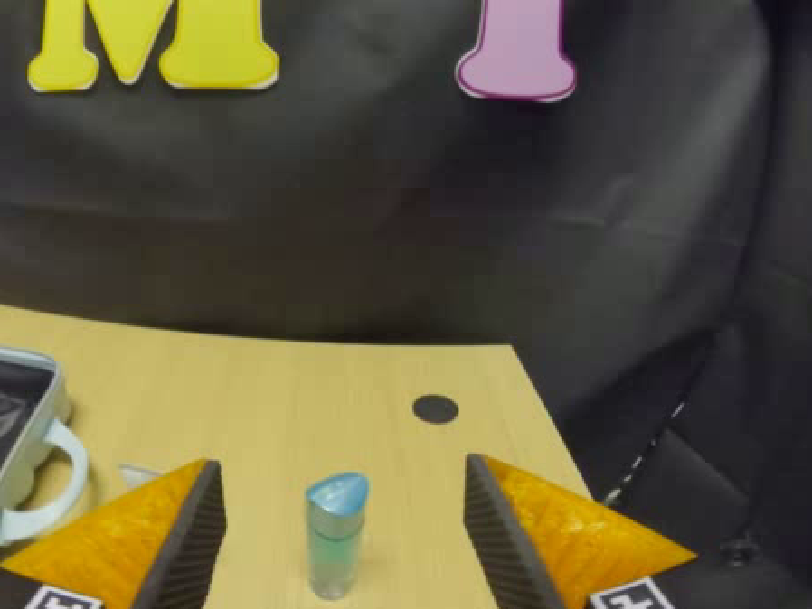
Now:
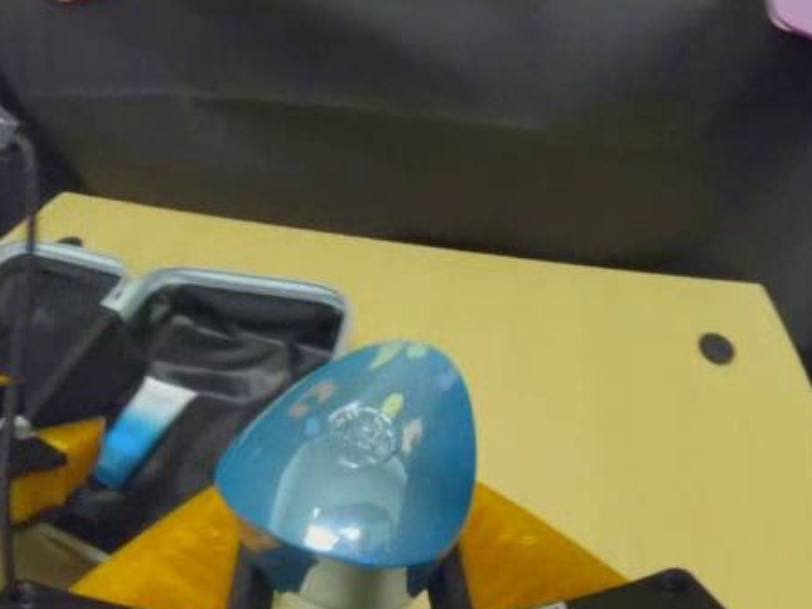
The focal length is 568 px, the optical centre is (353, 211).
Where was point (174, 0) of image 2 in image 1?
out of view
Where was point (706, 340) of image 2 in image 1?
[424, 402]
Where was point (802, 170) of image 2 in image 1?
[525, 234]
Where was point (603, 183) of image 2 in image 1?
[314, 264]
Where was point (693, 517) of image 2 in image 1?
[369, 567]
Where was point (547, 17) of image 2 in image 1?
[233, 119]
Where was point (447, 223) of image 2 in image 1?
[185, 307]
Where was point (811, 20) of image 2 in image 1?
[513, 82]
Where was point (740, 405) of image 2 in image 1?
[454, 459]
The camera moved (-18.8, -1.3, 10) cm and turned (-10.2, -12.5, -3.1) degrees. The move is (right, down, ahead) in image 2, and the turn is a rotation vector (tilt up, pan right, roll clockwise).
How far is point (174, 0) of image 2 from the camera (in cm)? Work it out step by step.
Match in image 1: out of view, so can't triangulate
Depth by eye ≈ 66.0 cm
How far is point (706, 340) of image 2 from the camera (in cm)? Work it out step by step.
Match in image 1: (424, 402)
Lens distortion: too large to triangulate
Depth by eye ≈ 53.4 cm
